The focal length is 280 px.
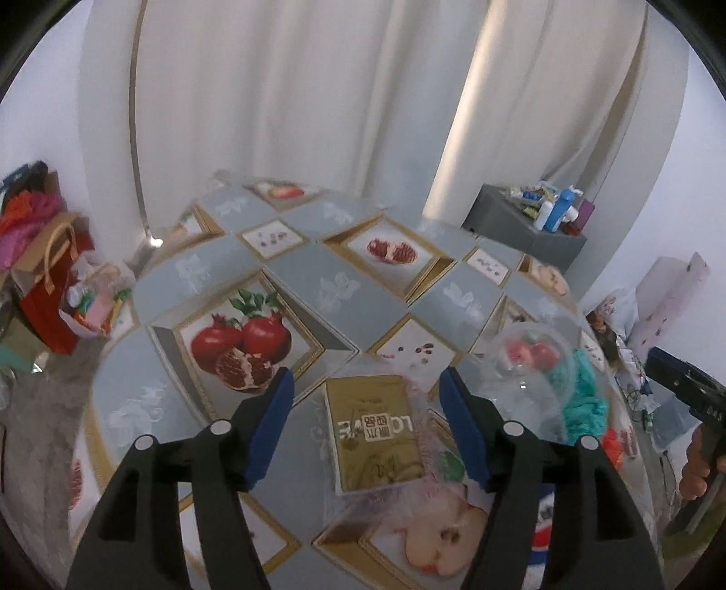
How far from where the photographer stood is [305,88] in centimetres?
64.9

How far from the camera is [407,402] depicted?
0.540 ft

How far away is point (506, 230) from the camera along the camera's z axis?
0.834 meters

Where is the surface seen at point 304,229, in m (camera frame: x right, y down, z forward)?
(-0.072, -0.094, 0.320)

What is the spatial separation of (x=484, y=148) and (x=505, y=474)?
99.7 cm

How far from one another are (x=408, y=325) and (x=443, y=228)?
21.5 cm

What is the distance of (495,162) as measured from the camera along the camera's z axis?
0.862 metres

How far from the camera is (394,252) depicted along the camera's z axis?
324mm

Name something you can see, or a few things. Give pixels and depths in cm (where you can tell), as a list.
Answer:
- clear plastic bag [522,377]
- fruit-print tablecloth [318,282]: 26.3 cm
- crumpled teal wrapper [586,400]: 18.0 cm
- white curtain [295,91]: 65.0 cm
- gold packet [375,436]: 14.5 cm

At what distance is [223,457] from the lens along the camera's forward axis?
0.062 m

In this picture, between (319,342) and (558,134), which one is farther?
(558,134)

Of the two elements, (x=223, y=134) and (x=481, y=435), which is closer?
(x=481, y=435)

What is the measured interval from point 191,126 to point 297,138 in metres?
0.371

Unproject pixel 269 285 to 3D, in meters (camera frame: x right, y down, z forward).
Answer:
(-0.087, -0.021, 0.245)

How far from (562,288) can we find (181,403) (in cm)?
51.3

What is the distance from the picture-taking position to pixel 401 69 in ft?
2.103

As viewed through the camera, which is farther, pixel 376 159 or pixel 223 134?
pixel 376 159

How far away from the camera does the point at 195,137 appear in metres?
0.658
